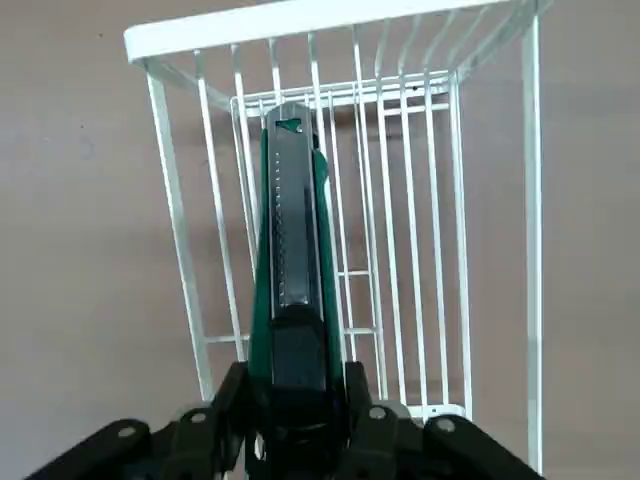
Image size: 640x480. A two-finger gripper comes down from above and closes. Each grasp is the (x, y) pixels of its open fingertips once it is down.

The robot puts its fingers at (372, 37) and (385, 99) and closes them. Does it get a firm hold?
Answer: Yes

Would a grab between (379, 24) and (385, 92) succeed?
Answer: Yes

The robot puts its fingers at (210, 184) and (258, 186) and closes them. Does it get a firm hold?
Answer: No

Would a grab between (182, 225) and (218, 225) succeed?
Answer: No

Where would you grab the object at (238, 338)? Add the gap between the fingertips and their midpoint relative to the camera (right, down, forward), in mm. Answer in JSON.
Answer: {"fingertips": [[218, 268], [262, 267]], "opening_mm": 29, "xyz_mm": [-53, 17, 253]}

